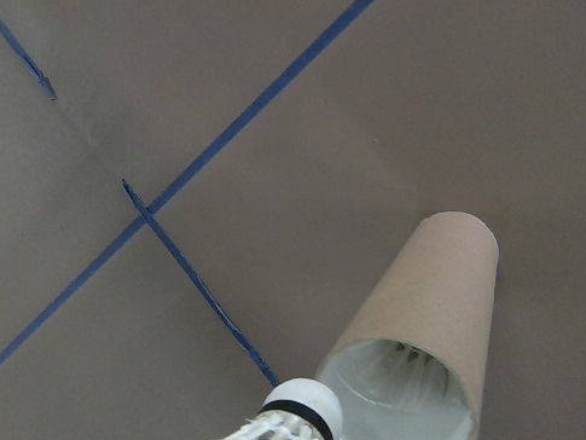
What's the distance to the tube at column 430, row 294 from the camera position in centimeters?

25.7 cm

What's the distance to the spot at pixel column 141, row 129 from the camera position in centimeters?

50.5 cm

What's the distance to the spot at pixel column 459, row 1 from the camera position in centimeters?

38.6 cm

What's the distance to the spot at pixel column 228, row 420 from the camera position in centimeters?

54.5 cm

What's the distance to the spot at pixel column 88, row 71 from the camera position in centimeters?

51.1 cm

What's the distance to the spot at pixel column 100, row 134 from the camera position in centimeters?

52.3 cm

